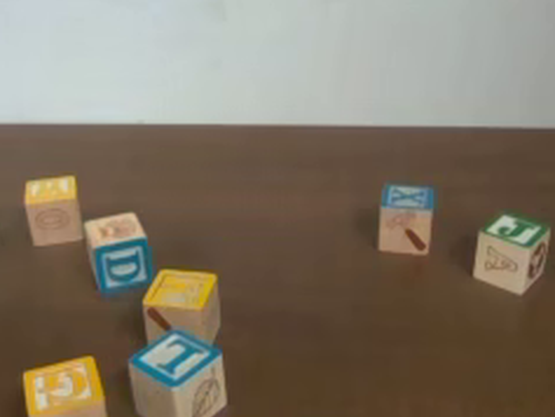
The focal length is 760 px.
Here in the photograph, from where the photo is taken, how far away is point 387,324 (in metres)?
0.401

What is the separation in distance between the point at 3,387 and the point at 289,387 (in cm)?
13.7

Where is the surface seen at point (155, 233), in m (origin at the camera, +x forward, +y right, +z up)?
(0.492, -0.078, -0.016)

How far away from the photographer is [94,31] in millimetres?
613

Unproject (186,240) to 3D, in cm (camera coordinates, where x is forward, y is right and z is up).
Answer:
(48.2, -5.7, -2.0)

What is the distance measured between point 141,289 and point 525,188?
0.912ft

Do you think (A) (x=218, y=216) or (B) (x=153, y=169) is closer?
(A) (x=218, y=216)

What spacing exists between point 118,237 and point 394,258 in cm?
16.3

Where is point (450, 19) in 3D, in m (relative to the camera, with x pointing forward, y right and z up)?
(0.590, 0.135, 0.147)

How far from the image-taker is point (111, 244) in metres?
0.421

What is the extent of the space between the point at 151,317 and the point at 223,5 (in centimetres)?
30.8

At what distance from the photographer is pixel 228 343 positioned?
0.391 m

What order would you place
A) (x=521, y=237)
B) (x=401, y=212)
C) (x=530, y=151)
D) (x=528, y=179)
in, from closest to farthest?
1. (x=521, y=237)
2. (x=401, y=212)
3. (x=528, y=179)
4. (x=530, y=151)

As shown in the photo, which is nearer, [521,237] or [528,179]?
[521,237]

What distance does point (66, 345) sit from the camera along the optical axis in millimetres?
394

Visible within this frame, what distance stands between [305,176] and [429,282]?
156 millimetres

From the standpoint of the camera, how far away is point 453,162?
575 mm

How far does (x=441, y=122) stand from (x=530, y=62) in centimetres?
8.5

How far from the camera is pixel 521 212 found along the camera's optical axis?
50.6 centimetres

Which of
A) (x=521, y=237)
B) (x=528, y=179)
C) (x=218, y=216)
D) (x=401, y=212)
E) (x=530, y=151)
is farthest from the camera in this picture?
(x=530, y=151)

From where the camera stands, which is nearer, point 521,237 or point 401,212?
point 521,237

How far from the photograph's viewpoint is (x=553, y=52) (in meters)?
0.597

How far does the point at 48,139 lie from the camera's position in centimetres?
62.8
